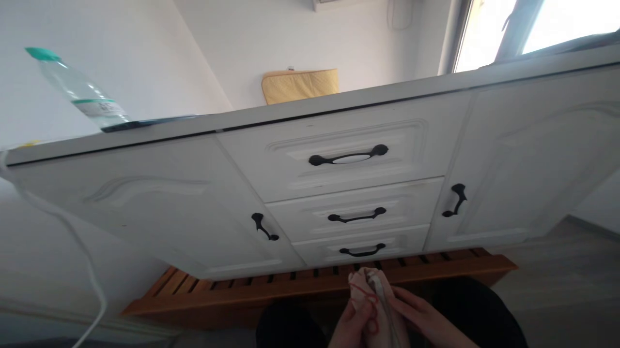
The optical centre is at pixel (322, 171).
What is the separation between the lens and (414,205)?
369mm

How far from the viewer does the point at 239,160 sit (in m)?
0.265

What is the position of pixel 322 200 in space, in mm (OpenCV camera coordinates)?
(-1, 85, 336)

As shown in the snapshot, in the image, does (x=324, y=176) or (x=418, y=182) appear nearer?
(x=324, y=176)

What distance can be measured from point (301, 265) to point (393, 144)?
0.609 metres

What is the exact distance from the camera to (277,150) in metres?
0.257

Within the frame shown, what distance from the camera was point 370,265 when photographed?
1.885 feet

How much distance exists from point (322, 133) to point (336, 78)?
213.7 cm

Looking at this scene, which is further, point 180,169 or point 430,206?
point 430,206

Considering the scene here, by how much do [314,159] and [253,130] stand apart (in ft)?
0.363

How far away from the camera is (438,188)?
33.8 cm

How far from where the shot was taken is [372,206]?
0.358 metres

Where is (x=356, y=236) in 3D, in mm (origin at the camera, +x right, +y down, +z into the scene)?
(98, 251, 436)

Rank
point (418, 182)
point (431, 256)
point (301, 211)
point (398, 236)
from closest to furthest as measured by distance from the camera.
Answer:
point (418, 182) → point (301, 211) → point (398, 236) → point (431, 256)

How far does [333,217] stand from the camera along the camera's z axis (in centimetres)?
36.1

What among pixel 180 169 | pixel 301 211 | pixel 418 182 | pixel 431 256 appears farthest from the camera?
pixel 431 256

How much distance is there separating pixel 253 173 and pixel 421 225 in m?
0.476

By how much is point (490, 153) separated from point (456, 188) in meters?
0.112

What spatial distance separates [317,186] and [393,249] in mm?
440

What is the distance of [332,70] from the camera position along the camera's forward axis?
1.731 m

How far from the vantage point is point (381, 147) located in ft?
0.831

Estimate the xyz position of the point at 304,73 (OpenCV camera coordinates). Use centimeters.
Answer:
(-20.7, -150.1, 171.8)

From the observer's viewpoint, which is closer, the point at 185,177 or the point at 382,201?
the point at 185,177
